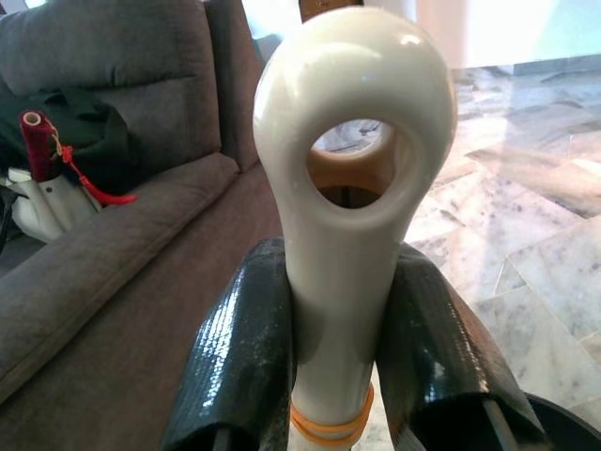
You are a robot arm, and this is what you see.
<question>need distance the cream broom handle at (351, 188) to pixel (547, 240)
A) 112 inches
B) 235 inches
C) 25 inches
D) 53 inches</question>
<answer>D</answer>
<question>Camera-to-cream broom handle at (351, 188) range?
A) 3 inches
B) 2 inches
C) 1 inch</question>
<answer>A</answer>
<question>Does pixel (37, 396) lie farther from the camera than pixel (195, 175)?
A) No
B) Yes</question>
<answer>A</answer>
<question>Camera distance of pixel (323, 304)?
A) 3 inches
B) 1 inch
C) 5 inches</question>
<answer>A</answer>
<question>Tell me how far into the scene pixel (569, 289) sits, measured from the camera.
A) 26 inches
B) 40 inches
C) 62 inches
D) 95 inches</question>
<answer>B</answer>
